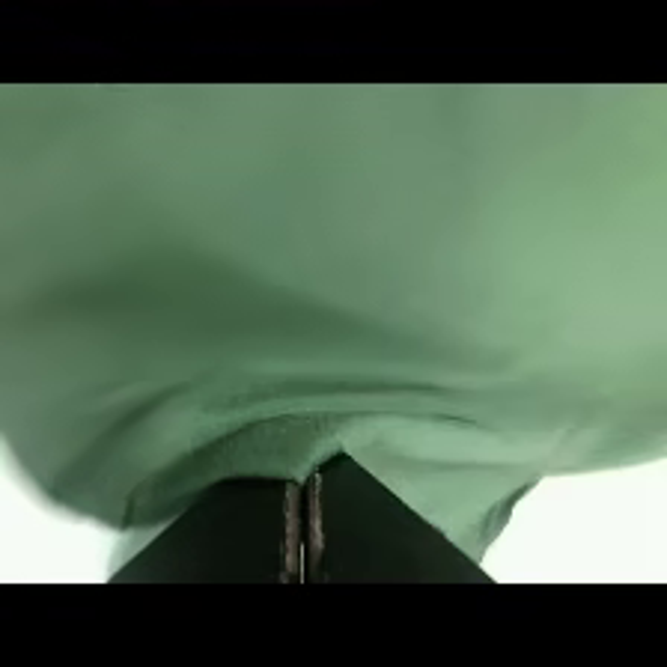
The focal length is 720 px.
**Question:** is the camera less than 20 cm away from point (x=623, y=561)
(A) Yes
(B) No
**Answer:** (B) No

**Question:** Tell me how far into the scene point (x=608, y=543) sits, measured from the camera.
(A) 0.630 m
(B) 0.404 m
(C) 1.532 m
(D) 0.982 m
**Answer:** (B) 0.404 m

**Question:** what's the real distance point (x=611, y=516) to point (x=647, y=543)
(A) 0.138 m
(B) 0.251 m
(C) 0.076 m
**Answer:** (C) 0.076 m

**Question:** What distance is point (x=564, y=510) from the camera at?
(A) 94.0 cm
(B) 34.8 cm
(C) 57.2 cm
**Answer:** (B) 34.8 cm

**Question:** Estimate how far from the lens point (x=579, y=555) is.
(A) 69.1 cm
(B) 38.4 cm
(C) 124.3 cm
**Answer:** (B) 38.4 cm

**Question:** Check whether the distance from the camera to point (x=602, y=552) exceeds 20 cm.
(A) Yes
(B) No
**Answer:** (A) Yes

